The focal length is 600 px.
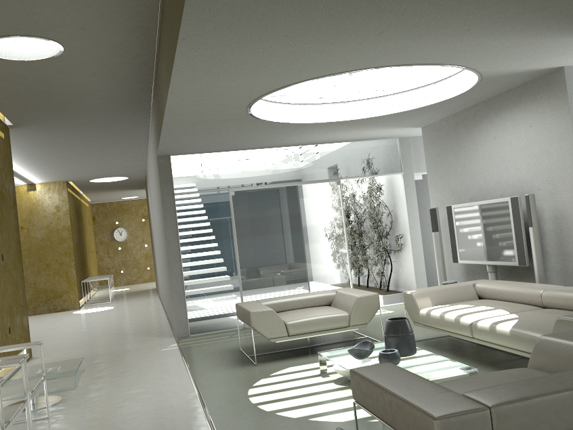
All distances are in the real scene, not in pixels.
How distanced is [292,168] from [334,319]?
3430 mm

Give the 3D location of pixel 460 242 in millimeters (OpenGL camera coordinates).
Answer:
(2283, -364, -7855)

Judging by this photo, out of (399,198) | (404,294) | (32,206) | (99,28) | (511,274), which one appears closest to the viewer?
(99,28)

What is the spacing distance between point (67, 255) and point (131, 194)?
606 centimetres

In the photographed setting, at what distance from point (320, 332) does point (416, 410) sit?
4.03 metres

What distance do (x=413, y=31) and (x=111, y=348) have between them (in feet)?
20.8

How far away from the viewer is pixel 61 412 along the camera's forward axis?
533 cm

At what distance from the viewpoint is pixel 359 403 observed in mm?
3233

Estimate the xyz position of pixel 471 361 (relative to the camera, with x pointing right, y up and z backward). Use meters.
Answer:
(1.68, -1.34, -5.47)

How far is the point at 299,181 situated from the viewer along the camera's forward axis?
942 centimetres

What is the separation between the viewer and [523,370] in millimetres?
3468

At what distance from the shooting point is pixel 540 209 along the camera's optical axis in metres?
6.58

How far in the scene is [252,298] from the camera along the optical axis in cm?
911

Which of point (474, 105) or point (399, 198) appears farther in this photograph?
point (399, 198)

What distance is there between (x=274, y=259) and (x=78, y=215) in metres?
10.5

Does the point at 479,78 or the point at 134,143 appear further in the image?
the point at 134,143

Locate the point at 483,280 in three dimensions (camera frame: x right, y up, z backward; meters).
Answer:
(2.20, -0.73, -6.68)

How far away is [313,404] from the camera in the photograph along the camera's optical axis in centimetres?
470

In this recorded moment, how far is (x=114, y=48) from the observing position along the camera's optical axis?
227 inches

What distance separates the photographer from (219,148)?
8.87m

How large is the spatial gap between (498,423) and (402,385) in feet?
1.74

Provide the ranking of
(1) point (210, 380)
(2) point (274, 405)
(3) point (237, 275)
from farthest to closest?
(3) point (237, 275) → (1) point (210, 380) → (2) point (274, 405)

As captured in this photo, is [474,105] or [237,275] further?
[237,275]
